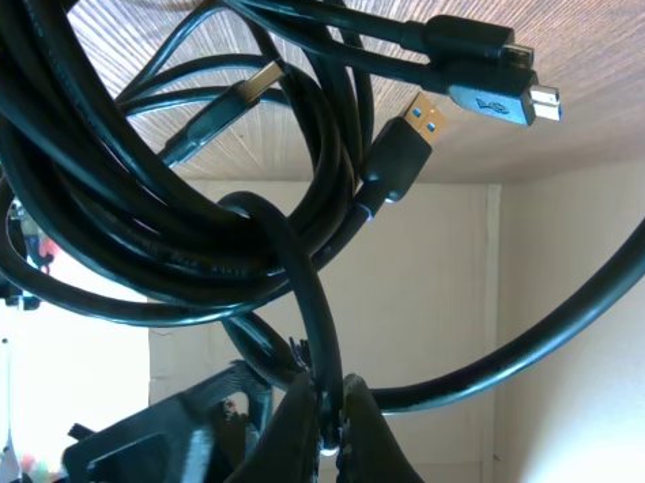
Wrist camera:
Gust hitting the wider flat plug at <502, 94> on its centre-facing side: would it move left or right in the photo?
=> Right.
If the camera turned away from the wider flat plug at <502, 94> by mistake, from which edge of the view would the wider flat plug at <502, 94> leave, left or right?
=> Right.
